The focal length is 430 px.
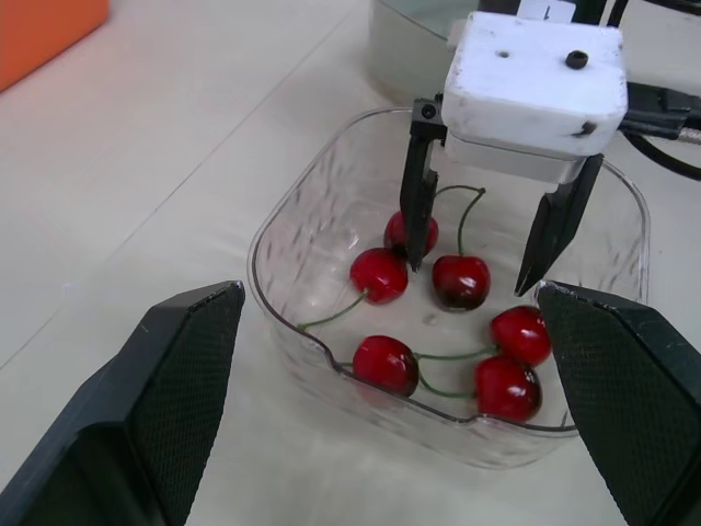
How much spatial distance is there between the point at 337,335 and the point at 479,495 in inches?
3.97

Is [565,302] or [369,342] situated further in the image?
[369,342]

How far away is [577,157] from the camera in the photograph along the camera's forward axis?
114mm

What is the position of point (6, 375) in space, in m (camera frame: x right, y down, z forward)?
(-0.179, 0.060, 0.220)

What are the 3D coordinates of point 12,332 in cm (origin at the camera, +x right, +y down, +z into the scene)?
(-18.8, 4.0, 23.5)

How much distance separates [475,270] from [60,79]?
40.0 cm

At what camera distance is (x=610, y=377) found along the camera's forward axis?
7.4cm

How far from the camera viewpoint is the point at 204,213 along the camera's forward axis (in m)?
0.290

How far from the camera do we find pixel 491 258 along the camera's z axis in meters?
0.267

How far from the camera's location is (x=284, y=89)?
14.93 inches

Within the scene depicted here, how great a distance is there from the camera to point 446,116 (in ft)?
0.380

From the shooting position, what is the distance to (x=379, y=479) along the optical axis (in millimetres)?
193

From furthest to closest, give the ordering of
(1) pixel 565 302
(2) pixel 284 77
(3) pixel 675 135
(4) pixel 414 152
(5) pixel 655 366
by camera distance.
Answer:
(2) pixel 284 77, (4) pixel 414 152, (3) pixel 675 135, (1) pixel 565 302, (5) pixel 655 366

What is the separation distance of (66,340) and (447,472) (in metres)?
0.209

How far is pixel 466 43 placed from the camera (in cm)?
12.3

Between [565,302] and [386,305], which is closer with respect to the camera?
[565,302]

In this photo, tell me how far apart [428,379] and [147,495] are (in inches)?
6.87
